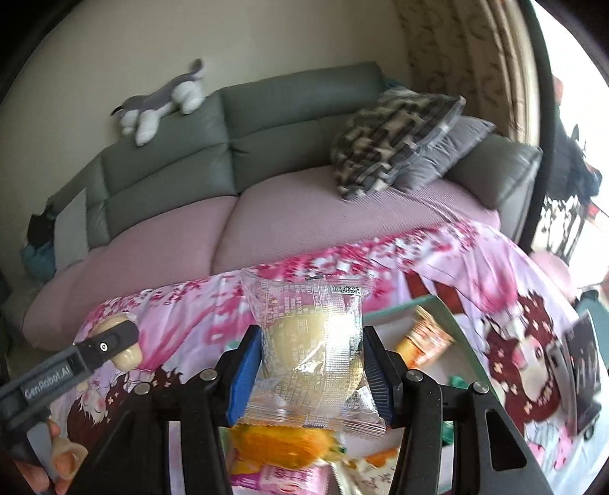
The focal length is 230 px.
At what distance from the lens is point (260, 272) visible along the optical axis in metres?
0.440

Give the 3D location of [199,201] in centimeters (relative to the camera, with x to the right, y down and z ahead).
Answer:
(-46.9, -28.5, 89.8)

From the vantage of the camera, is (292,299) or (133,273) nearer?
(292,299)

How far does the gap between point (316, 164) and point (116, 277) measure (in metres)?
0.860

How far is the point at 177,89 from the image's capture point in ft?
2.467

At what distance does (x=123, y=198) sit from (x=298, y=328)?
1.281m

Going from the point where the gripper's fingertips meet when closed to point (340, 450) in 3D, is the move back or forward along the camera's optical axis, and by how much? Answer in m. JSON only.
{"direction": "forward", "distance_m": 0.048}

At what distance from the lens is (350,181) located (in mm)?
569

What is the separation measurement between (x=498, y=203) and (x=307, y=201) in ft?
1.788

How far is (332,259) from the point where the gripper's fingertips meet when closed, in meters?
0.307

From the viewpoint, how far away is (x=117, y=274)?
0.576 m

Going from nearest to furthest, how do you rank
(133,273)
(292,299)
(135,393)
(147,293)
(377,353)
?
1. (135,393)
2. (377,353)
3. (292,299)
4. (147,293)
5. (133,273)

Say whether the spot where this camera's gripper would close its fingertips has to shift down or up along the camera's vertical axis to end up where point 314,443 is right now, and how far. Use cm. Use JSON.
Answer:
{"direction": "down", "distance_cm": 10.4}

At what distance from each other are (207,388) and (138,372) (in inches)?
14.60

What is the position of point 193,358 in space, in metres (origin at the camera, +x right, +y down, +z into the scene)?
(-0.176, 0.138, 0.310)

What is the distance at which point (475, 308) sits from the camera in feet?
0.919

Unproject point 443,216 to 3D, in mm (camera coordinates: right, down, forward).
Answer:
(330, -128, 496)

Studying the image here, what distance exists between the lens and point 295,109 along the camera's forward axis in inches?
33.60

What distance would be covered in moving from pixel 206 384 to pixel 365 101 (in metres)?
1.171

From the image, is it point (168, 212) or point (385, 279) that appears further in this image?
point (168, 212)

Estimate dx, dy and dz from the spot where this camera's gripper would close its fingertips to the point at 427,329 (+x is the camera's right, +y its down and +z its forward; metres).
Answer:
(0.136, 0.033, 0.111)

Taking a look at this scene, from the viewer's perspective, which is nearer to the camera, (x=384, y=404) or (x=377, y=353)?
(x=384, y=404)

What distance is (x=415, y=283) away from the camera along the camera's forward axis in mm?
347

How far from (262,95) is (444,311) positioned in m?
1.082

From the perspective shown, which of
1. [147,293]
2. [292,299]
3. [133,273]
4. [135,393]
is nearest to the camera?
[135,393]

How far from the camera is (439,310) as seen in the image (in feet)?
0.909

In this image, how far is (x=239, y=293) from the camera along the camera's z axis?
405 mm
